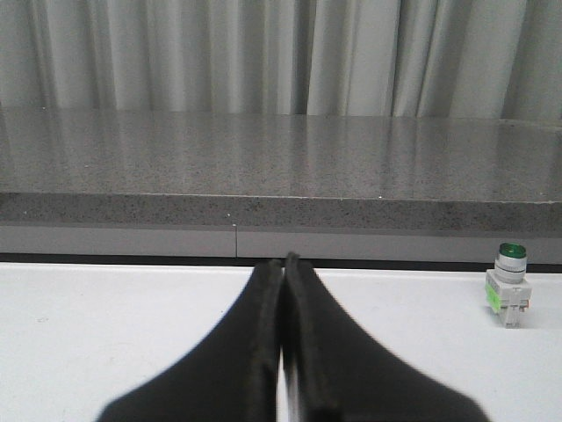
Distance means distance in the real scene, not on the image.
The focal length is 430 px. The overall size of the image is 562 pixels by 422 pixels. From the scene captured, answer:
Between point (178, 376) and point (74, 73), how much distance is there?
116.7 cm

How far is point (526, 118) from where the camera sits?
1151mm

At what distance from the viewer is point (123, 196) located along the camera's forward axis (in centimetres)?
51.3

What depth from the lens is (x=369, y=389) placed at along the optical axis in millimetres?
61

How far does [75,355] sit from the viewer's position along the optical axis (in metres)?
0.389

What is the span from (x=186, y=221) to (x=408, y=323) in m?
0.276

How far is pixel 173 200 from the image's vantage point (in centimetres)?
51.3

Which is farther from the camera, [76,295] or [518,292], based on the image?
[76,295]

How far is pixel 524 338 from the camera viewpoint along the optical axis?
0.423 metres

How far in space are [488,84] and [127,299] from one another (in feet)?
3.325

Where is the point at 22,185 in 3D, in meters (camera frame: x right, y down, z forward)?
(-0.320, -0.008, 0.536)

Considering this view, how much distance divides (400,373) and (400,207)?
462mm

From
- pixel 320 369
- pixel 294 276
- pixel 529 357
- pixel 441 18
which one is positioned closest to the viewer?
pixel 320 369

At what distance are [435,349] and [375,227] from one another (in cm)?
15.8

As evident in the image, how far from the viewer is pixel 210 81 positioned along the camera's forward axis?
1102 millimetres

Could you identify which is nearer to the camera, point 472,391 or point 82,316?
point 472,391

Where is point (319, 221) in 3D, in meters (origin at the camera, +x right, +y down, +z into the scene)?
(0.045, 0.036, 0.520)

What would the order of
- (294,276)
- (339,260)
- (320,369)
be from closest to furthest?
(320,369), (294,276), (339,260)

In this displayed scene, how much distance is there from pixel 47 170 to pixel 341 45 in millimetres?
739

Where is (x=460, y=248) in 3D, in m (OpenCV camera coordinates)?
(0.223, 0.071, 0.540)

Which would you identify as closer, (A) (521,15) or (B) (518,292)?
(B) (518,292)

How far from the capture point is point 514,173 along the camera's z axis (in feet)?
2.025

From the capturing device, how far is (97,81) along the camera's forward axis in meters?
1.105
